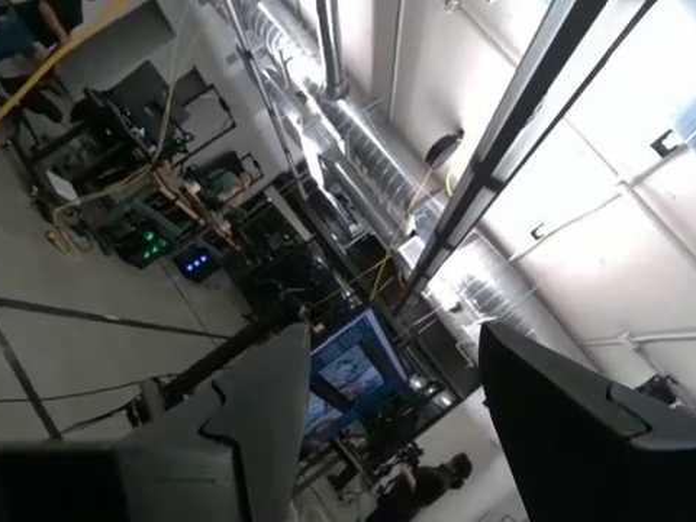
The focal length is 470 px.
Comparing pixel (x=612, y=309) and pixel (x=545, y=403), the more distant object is pixel (x=612, y=309).
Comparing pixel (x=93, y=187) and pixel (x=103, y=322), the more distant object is pixel (x=93, y=187).
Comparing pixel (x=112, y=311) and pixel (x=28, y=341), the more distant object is pixel (x=112, y=311).
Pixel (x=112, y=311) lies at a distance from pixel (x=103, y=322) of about 0.9 feet.
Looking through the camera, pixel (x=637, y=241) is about 9.6 feet away.
